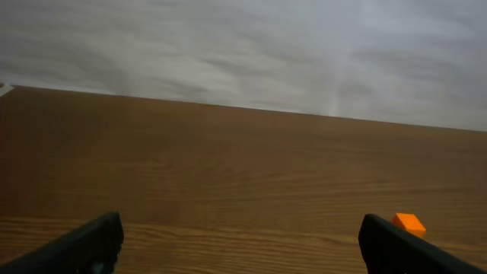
Is the gripper more to the left than the orange cube is? Format: JSON -> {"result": true}
How far is it, along the gripper's heading, from the fingertips to the orange cube in cm? Format: JSON -> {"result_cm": 17.7}
